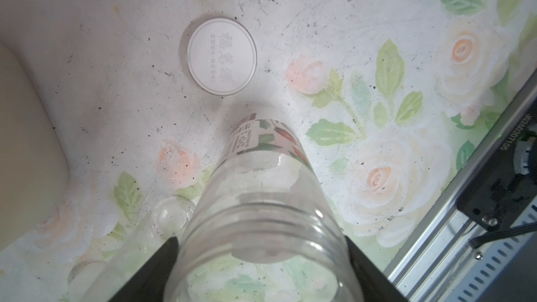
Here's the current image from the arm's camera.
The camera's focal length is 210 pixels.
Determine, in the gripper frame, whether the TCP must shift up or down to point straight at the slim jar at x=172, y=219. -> down
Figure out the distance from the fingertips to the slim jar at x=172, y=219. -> 17 centimetres
